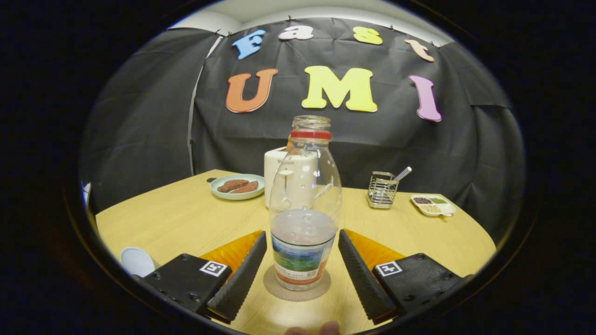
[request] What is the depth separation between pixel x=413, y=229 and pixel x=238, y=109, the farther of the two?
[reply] 45.7 centimetres
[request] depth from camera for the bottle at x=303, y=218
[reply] 10.7 centimetres
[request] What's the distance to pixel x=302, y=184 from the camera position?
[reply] 10.5 centimetres
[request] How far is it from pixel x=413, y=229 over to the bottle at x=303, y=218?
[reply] 31.7 centimetres
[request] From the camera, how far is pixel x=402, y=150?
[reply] 55.7 centimetres
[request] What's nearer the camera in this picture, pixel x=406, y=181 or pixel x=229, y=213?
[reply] pixel x=229, y=213
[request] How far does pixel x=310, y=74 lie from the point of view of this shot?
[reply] 60.3 centimetres
